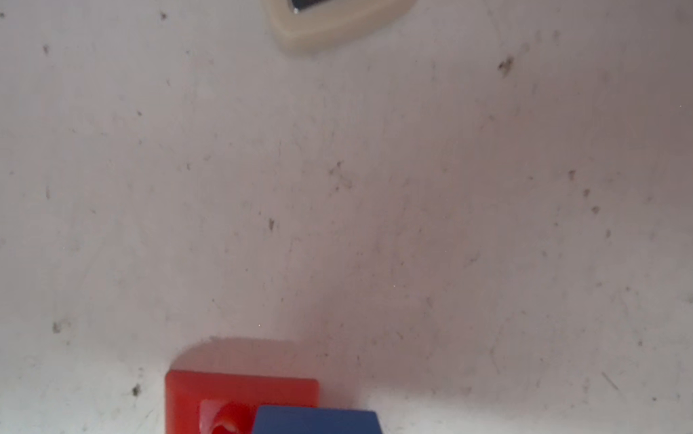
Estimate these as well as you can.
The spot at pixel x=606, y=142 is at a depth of 5.4 in.
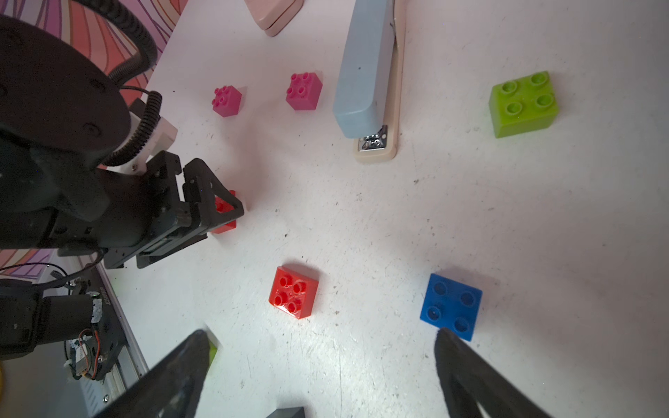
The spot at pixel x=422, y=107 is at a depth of 8.6 in.
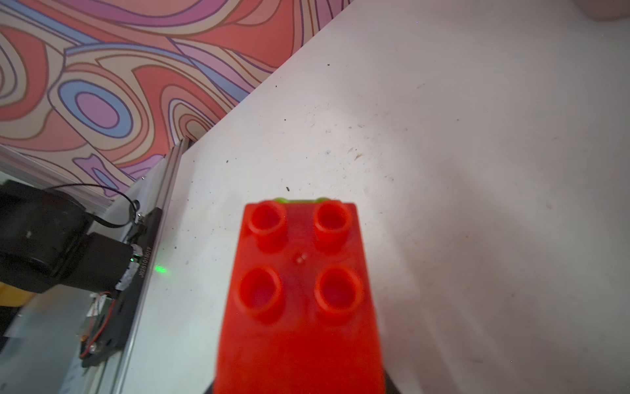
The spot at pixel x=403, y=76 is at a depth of 8.4 in.
